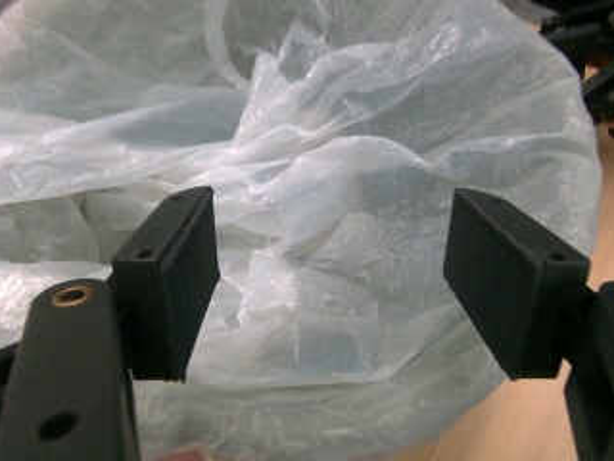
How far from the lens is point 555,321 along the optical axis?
0.253ft

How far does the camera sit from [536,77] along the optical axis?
6.09 inches

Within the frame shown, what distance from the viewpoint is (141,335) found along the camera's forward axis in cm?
7.7

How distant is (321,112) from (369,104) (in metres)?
0.019

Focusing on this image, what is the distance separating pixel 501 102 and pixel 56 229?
17.3cm

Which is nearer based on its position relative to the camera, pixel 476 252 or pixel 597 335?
pixel 597 335

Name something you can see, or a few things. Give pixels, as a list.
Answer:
- crumpled film (306, 193)

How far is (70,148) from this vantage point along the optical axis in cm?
14.0

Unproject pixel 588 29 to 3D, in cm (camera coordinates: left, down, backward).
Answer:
(-21.6, -15.4, -31.6)

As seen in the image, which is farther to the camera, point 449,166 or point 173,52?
point 173,52

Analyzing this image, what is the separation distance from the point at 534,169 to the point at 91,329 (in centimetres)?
13.3

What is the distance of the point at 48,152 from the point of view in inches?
5.34

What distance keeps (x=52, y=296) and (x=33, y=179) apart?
7.9 centimetres

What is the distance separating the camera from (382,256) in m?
0.145

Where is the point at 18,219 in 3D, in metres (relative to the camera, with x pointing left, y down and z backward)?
(0.094, -0.003, -0.135)

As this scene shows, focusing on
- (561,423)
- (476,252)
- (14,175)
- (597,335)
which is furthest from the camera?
(561,423)

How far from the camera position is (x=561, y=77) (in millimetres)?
152

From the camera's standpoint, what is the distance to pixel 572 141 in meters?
0.135
